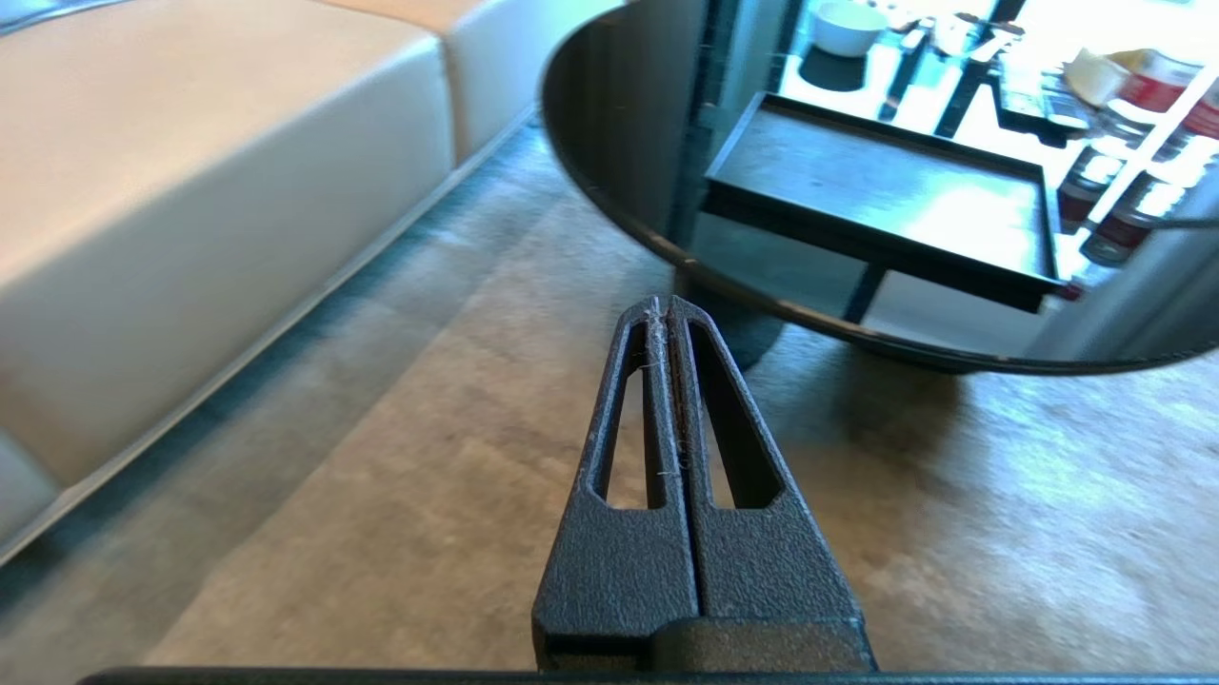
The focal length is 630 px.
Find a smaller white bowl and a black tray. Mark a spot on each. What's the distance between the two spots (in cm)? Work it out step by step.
Smaller white bowl: pixel (857, 31), depth ≈ 94.3 cm
Black tray: pixel (933, 207), depth ≈ 68.2 cm
Gap across the image ≈ 33.3 cm
Depth gap = 94.3 − 68.2 = 26.1 cm
Distance = √(gap across the image² + depth gap²) = √(33.3² + 26.1²) = 42.3 cm
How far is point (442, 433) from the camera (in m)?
0.975
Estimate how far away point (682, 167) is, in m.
0.717
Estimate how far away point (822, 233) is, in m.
0.648
